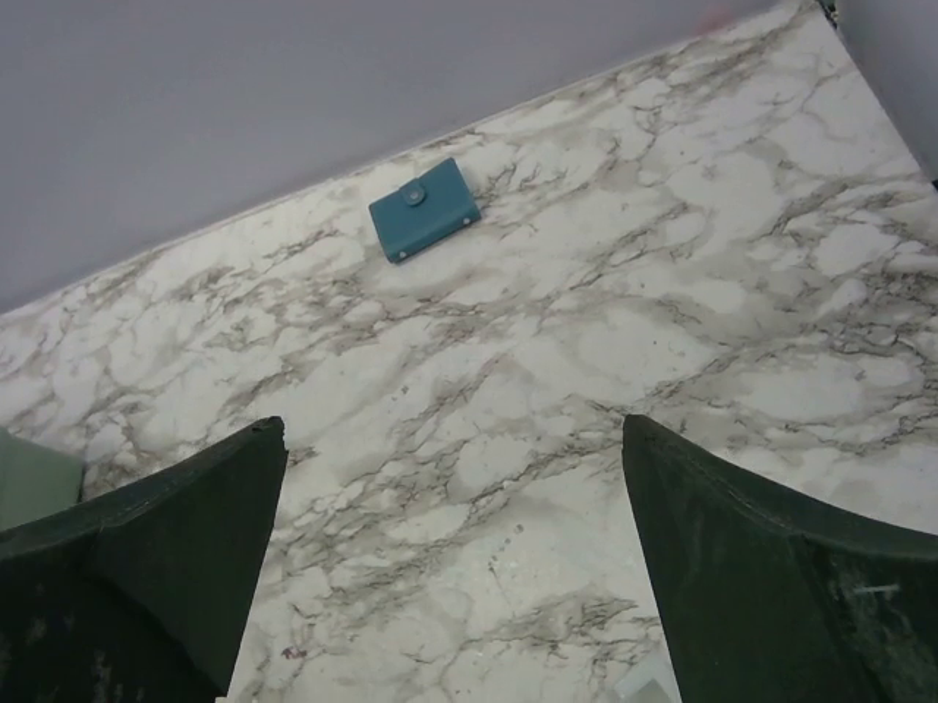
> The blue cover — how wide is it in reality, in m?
0.103 m.
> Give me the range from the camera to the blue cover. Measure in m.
0.581 m.
